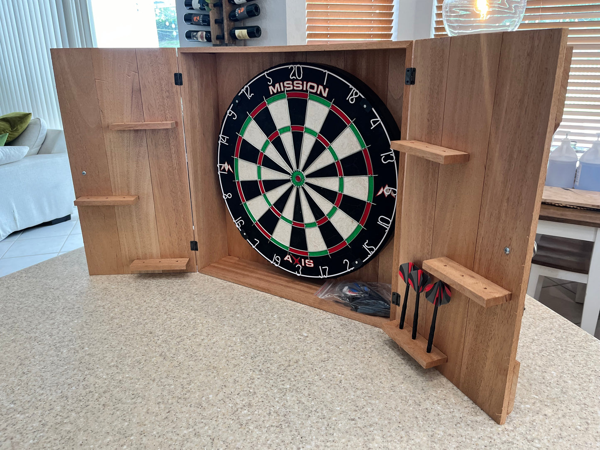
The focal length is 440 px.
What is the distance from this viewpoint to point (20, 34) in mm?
5535

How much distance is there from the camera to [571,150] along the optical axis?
243 centimetres

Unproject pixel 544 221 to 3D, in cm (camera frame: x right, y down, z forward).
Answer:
(118, -2, 211)

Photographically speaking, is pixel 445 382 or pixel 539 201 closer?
pixel 539 201

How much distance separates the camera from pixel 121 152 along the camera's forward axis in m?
1.87

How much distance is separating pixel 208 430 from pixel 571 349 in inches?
44.7

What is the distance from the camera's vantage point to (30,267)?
2.11 metres

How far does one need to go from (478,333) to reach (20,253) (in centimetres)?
374

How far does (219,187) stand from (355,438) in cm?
129

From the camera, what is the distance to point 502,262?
104 centimetres

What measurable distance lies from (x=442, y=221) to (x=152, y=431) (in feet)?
3.08

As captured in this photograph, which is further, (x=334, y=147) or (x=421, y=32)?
(x=421, y=32)

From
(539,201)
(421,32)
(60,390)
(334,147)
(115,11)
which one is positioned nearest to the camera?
(539,201)

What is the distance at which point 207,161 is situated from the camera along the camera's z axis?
1.95 meters

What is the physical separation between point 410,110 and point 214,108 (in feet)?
3.18

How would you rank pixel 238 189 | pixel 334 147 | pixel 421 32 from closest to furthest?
pixel 334 147 → pixel 238 189 → pixel 421 32

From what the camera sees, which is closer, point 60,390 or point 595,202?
point 60,390

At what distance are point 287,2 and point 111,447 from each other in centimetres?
295

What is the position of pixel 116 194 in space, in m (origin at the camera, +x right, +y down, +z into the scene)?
(-0.80, -0.14, 1.92)

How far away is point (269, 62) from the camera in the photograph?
1.76 m

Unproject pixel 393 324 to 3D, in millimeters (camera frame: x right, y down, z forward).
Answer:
(306, 325, 1430)

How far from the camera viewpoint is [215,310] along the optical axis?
5.49 ft

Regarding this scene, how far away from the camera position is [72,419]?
1134 mm
